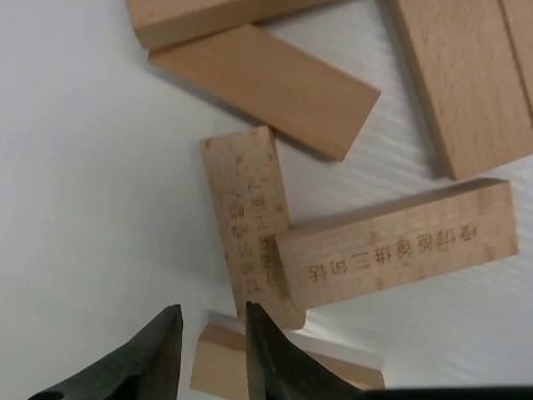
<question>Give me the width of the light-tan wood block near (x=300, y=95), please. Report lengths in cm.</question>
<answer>2.6 centimeters</answer>
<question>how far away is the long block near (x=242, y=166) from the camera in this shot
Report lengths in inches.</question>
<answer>6.1 inches</answer>
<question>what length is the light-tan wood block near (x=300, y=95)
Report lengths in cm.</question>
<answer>6.3 centimeters</answer>
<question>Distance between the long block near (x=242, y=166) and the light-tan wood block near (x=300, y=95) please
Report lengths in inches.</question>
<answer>1.2 inches</answer>
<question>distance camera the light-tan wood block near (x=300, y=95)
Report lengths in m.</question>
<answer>0.145 meters</answer>
